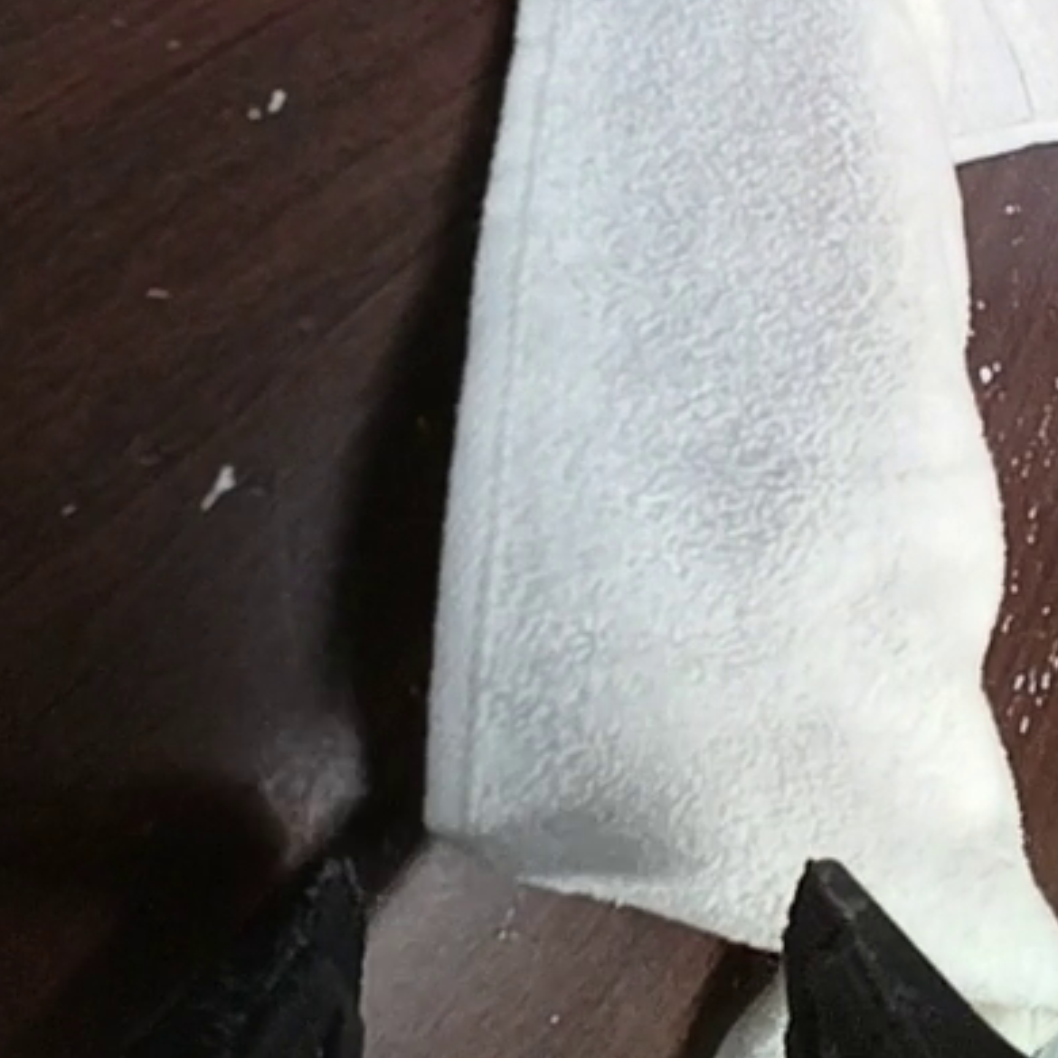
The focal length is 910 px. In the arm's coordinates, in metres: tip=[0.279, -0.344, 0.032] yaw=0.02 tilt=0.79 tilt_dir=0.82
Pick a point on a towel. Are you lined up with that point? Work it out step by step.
Towel: at (722, 584)
Where the gripper would land if lowered straight down: (515, 878)
Gap right in the image ≈ 0.025 m
Gap up in the image ≈ 0.037 m
Image right, in the arm's axes = (cos(yaw), sin(yaw)) = (cos(0.02), sin(0.02)) = (1.000, 0.020)
Image up, in the arm's axes = (-sin(yaw), cos(yaw)) = (-0.020, 1.000)
Move = gap right × image right + gap up × image up = 0.025 × (1.000, 0.020) + 0.037 × (-0.020, 1.000) = (0.024, 0.037) m
New position = tip + move = (0.279, -0.344) + (0.024, 0.037) = (0.303, -0.307) m
Length of the move = √(0.024² + 0.037²) = 0.044 m
Lined up (within 0.02 m)? 0.044 ≥ 0.02, so no
